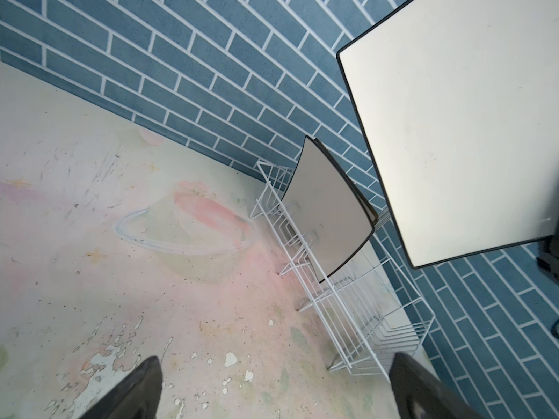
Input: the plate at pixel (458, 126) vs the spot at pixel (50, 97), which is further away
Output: The spot at pixel (50, 97).
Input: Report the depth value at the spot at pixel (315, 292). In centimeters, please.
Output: 53.7 centimeters.
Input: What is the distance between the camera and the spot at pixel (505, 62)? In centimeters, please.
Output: 18.4 centimeters.
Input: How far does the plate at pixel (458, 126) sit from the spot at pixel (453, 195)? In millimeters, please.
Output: 53 millimeters.
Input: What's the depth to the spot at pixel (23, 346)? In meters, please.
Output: 0.222 meters.
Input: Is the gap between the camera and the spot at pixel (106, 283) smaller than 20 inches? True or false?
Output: True.
